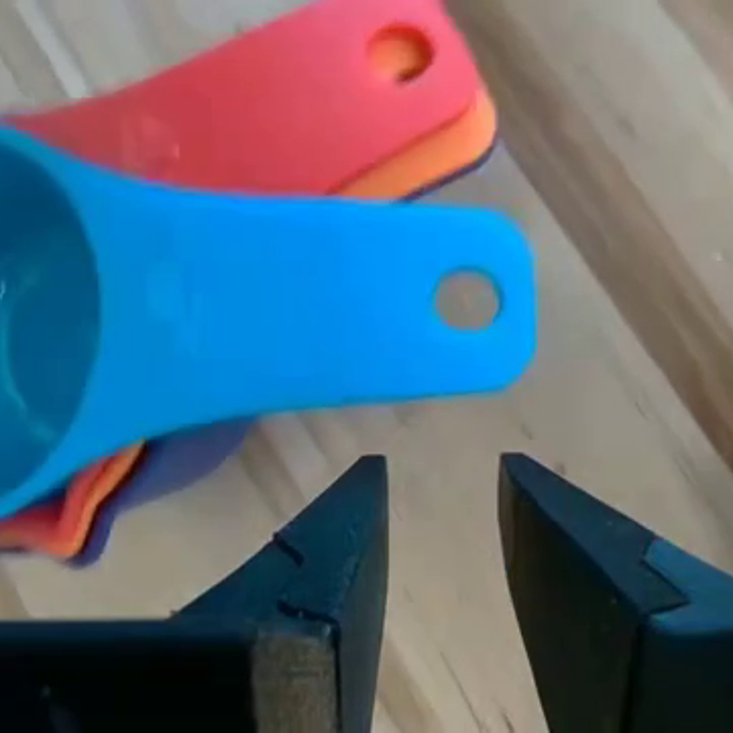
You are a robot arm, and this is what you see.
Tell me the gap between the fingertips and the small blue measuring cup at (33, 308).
~101 mm
